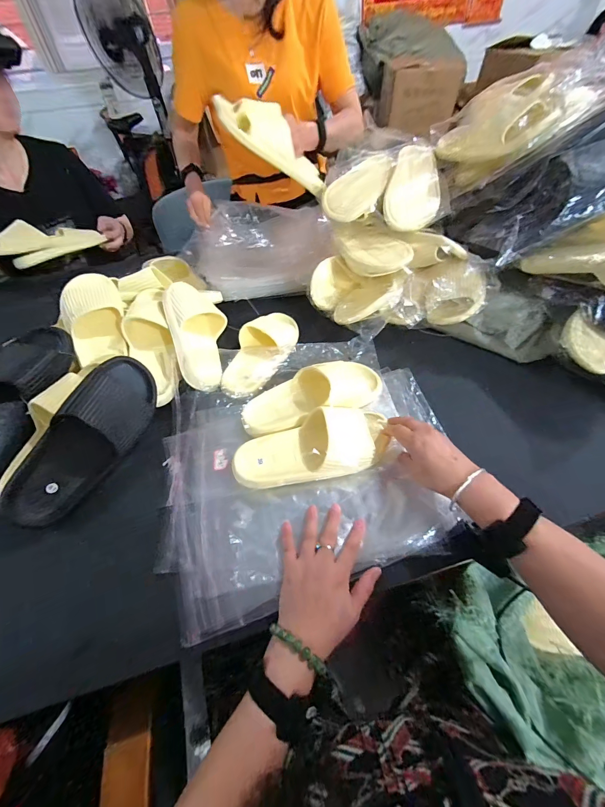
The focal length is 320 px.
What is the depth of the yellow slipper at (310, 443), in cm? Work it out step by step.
Edge pixels: (231, 467), (386, 436)
Physical size across the line of sight ≈ 24.0 cm
Apparent size = sqrt((386 - 231)^2 + (467 - 436)^2) = 158 px
Distance from the camera = focal length * physical size / apparent size = 320 * 24.0 / 158 = 48.6 cm
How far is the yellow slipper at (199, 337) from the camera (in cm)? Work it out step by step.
Edge pixels: (180, 281), (209, 392)
Physical size across the line of sight ≈ 21.7 cm
Apparent size = sqrt((209 - 180)^2 + (392 - 281)^2) = 115 px
Distance from the camera = focal length * physical size / apparent size = 320 * 21.7 / 115 = 60.4 cm
